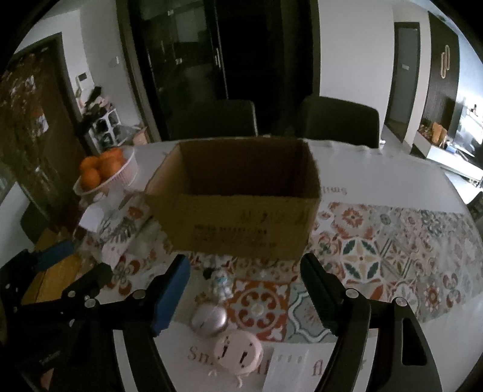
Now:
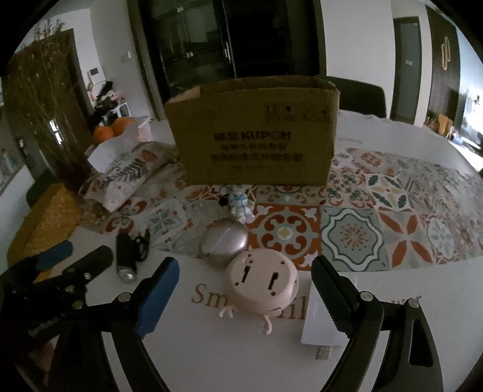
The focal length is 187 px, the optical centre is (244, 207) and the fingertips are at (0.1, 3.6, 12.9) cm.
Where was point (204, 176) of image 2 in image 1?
[189, 247]
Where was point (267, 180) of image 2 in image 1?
[246, 253]
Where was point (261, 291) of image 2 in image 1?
[234, 363]
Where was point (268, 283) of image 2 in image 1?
[239, 359]
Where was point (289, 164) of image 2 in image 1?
[265, 248]
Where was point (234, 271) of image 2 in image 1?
[216, 349]
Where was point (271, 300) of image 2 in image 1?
[241, 369]
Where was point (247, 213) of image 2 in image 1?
[227, 293]
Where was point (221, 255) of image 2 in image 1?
[207, 331]
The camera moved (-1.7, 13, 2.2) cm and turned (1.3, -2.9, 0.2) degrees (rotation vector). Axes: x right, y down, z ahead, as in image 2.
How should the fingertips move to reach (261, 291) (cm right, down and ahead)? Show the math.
In image 1: (234, 363)
Lens distortion: too large to triangulate
Estimated depth ~ 14.6 cm
Right of the camera ~ 1.4 cm
Down from the camera ~ 7.1 cm
From the fingertips = (right, down, depth) - fingertips = (1.4, 7.1, 14.6) - (0.1, 3.6, 12.9) = (1.3, 3.5, 1.7) cm
Between the fingers? no
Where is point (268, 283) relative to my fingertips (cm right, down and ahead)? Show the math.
In image 1: (239, 359)
Lens distortion: too large to triangulate
Estimated depth ~ 15.1 cm
Right of the camera ~ 2.1 cm
Down from the camera ~ 6.6 cm
From the fingertips = (right, down, depth) - fingertips = (2.1, 6.6, 15.1) - (0.1, 3.6, 12.9) = (2.0, 3.0, 2.2) cm
Between the fingers? no
